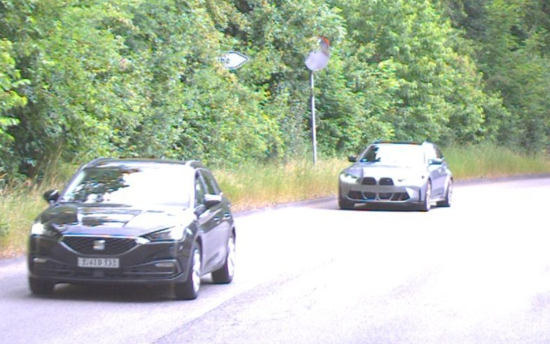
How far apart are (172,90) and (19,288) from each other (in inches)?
678

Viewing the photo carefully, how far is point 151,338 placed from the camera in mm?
20509

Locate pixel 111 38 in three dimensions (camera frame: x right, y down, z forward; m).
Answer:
(-2.48, -2.00, 35.80)

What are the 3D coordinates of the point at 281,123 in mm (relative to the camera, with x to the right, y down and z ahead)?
(144, -1005, 49665)

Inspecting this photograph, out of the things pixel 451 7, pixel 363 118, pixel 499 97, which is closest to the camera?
pixel 363 118

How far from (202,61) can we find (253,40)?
7562 mm

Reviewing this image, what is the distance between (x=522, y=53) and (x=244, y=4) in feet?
110

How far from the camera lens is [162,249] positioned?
24.8 meters

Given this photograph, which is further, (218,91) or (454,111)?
(454,111)

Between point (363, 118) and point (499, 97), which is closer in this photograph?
point (363, 118)

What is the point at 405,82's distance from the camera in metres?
61.9

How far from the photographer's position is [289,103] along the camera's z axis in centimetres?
5122

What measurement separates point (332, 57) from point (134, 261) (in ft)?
99.9

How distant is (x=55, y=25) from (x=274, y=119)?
16.2m

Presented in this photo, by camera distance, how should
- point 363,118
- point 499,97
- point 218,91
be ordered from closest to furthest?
point 218,91, point 363,118, point 499,97

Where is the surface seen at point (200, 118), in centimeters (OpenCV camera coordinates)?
(-135, -96, 4264)

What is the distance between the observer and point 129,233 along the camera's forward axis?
2487 cm

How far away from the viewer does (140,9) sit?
38.6 metres

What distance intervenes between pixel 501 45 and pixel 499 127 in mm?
8000

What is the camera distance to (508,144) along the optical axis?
7513 centimetres

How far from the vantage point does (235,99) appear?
1807 inches

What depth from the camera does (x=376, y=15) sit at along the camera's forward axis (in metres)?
64.5
